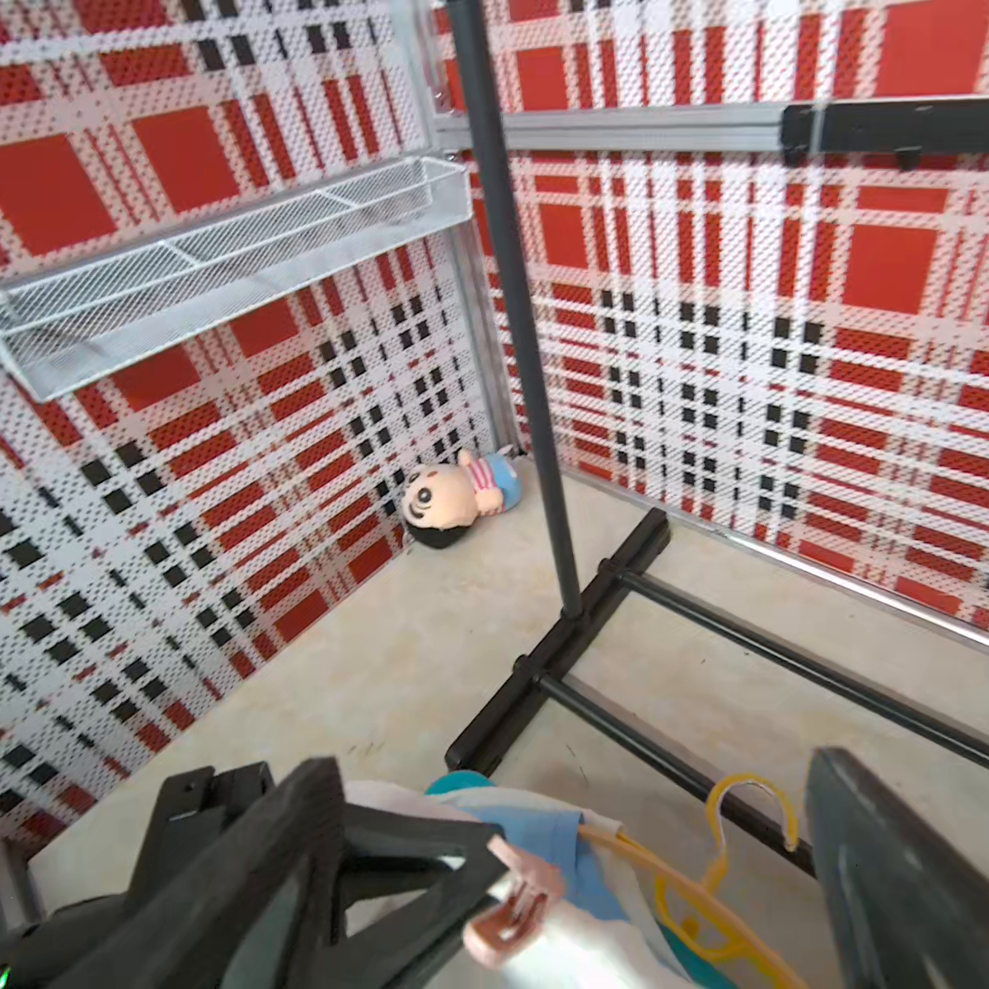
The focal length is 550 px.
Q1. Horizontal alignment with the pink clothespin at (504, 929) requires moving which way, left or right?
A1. Left.

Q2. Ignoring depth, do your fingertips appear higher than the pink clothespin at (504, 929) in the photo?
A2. Yes.

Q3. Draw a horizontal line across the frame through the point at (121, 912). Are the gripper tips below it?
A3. No.

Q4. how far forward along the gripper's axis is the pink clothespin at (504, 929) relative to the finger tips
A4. 1.3in.

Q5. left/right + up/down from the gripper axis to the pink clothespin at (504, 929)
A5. Left: 0.8in, then down: 4.1in.

